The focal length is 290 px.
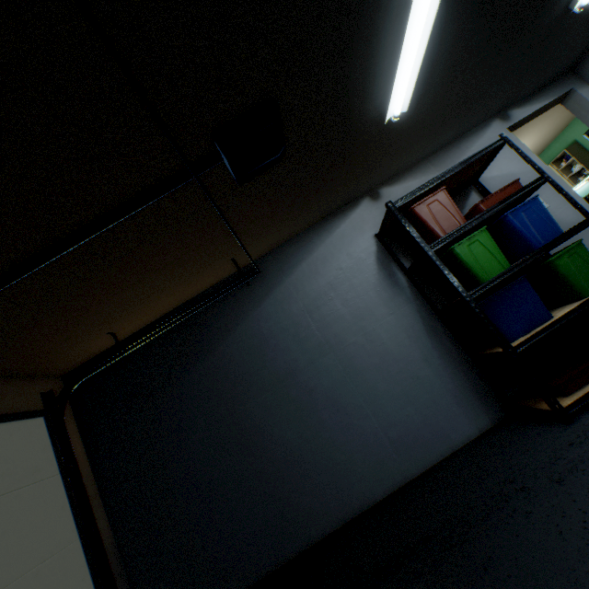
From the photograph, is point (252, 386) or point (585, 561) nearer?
point (585, 561)

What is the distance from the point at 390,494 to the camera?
2.44m

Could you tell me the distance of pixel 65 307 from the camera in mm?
2176

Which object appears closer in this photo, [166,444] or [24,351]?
[24,351]

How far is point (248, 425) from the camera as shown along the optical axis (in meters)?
2.72

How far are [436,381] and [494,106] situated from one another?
2918 millimetres

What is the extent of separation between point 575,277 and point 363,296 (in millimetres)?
1597

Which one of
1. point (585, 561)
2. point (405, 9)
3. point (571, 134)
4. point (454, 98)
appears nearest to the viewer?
point (585, 561)

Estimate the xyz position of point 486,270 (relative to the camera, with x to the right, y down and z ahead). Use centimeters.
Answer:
(149, -19, 229)

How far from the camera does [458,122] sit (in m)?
2.99

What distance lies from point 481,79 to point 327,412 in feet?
10.6

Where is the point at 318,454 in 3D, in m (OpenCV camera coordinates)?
(0.22, 1.41, 2.60)

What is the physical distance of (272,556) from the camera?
2438 mm

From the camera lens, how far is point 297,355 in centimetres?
284

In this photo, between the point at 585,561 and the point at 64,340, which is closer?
the point at 585,561

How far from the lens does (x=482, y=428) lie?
2514mm

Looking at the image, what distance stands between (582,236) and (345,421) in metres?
2.89

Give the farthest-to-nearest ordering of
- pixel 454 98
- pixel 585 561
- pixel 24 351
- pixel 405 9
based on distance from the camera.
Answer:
pixel 454 98 → pixel 24 351 → pixel 405 9 → pixel 585 561

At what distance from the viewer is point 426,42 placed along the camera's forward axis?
176 cm

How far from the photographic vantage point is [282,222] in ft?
9.14

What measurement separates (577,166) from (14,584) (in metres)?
9.56

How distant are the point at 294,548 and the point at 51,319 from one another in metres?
2.65

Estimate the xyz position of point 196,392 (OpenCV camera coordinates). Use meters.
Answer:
(-0.95, 0.95, 2.85)
